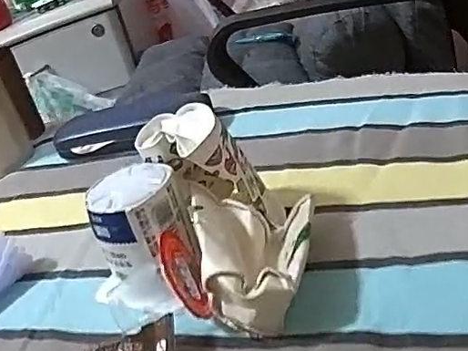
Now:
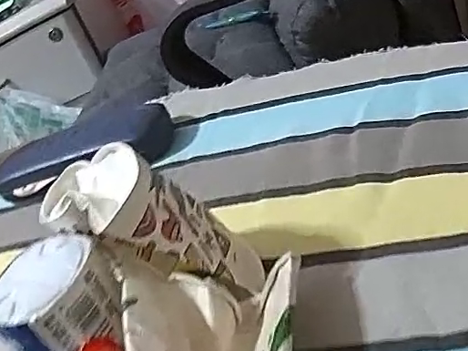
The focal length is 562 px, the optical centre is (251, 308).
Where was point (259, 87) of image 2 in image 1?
[287, 91]
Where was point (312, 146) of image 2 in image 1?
[327, 137]
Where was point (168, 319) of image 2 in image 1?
[223, 221]
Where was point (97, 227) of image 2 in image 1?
[182, 154]
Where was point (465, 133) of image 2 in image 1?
[445, 137]
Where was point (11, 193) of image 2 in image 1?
[69, 151]
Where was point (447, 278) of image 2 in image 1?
[418, 224]
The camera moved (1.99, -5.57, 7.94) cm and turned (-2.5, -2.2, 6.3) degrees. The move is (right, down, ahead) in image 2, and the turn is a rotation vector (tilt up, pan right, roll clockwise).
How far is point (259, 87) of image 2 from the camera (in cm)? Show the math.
Same point in image 1: (287, 91)
Lens distortion: too large to triangulate
Estimated depth ≈ 36.8 cm
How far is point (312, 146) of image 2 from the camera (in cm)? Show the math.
Same point in image 1: (327, 137)
Lens distortion: too large to triangulate
Estimated depth ≈ 29.8 cm
